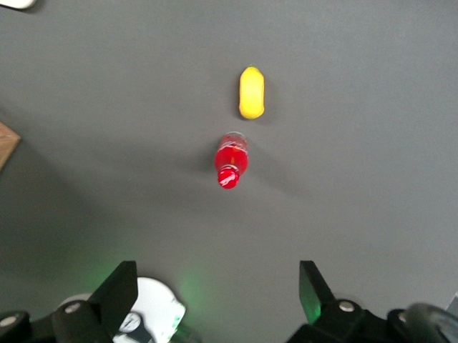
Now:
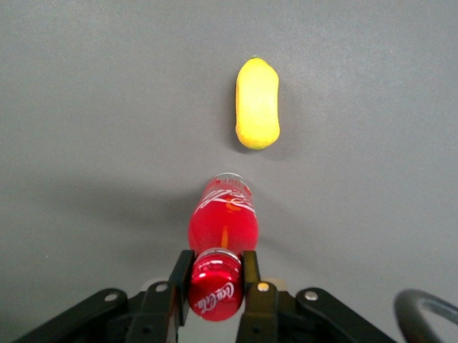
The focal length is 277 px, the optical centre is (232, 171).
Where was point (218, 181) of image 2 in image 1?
[228, 136]
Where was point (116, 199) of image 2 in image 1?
[169, 145]
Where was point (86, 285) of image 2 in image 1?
[152, 195]
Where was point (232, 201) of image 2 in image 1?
[236, 146]
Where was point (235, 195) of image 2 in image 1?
[237, 144]
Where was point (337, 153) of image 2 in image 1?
[299, 121]
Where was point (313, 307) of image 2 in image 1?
on the gripper
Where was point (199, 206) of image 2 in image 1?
[219, 149]
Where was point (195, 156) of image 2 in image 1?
[216, 121]
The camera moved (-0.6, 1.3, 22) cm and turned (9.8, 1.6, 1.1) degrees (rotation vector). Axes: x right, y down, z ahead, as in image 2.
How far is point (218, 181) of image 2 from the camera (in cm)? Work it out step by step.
Same point in image 1: (228, 136)
Lens distortion: small
With the camera's turn undone = (228, 136) rotated by (-9.8, -1.6, -1.1) degrees = (220, 184)
Disparity in y = 184 - 181 = 3 px, too small to triangulate
Depth by eye: about 26.6 cm
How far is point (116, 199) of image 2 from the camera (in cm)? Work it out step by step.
Same point in image 1: (169, 145)
Lens distortion: small
With the camera's turn undone = (169, 145) rotated by (-9.8, -1.6, -1.1) degrees = (161, 194)
Disparity in x = 161 - 116 = 45 px
Pixels from centre = 161 - 232 = -71 px
Depth = (focal length * move right - pixels from centre * move ahead) / disparity = (277 * (-0.6) - (-71) * 22) / 45 = (-166.2 - (-1562)) / 45 = 1395.8 / 45 = 31.0 cm
